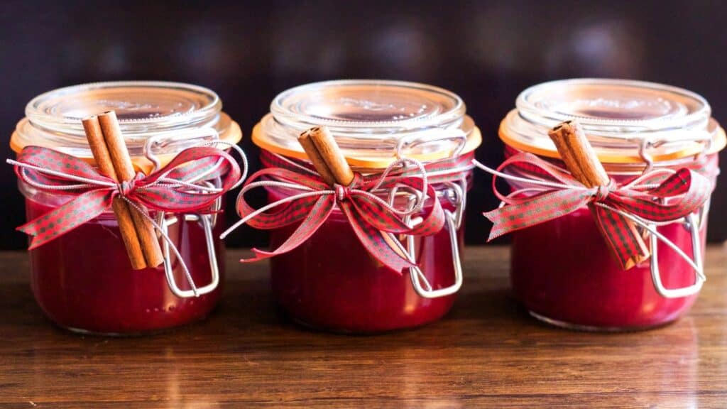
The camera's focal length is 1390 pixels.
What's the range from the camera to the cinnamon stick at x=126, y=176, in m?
0.599 m.
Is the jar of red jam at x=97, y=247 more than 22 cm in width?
Nope.
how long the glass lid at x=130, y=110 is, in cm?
9.7 cm.
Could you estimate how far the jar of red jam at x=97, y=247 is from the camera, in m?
0.624 m.
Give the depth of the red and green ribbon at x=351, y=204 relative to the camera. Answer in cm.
60.7 cm.
